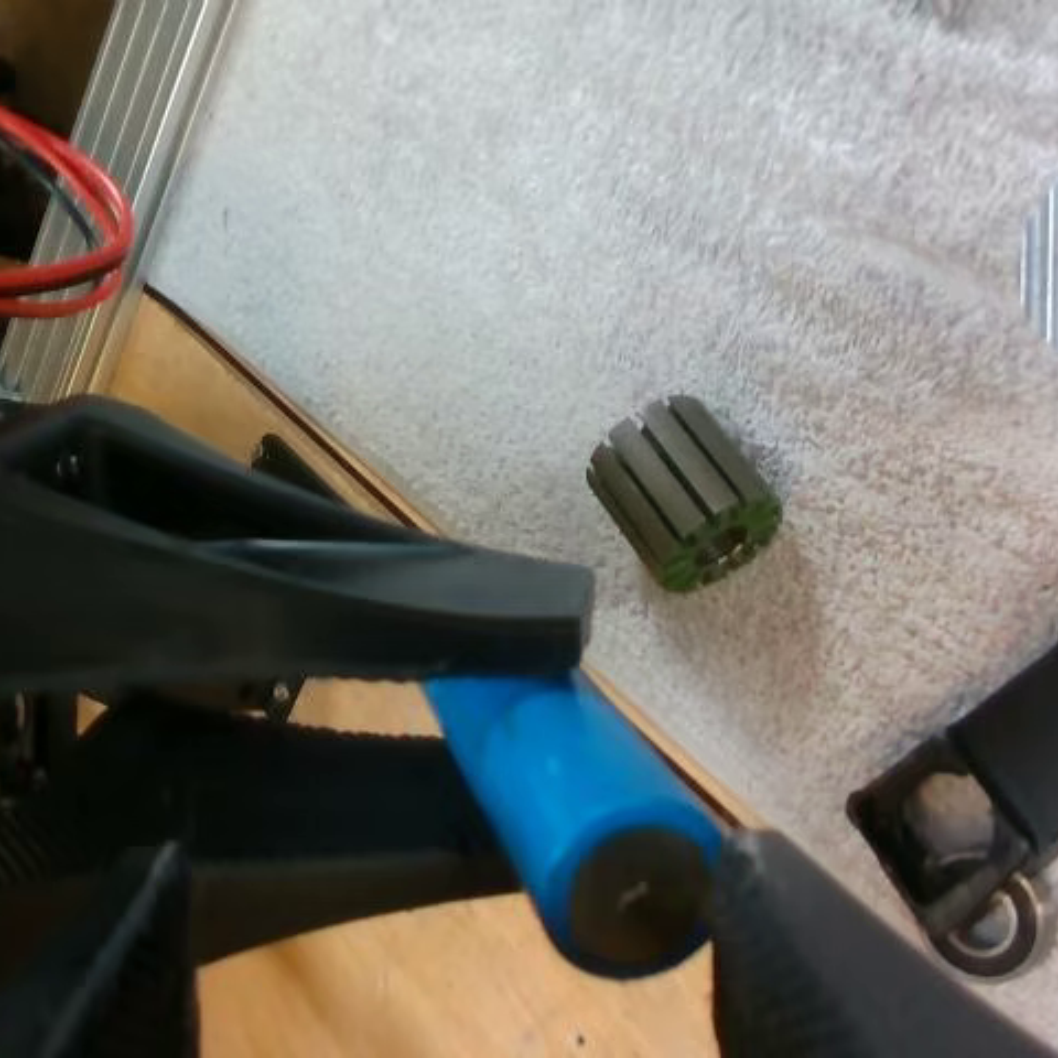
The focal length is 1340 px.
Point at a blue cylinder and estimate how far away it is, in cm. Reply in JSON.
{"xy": [611, 843], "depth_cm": 11.8}
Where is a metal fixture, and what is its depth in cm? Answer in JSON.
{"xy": [684, 494], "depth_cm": 36.3}
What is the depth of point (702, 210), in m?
0.408
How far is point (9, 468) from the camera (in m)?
0.153
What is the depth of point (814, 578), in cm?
37.2
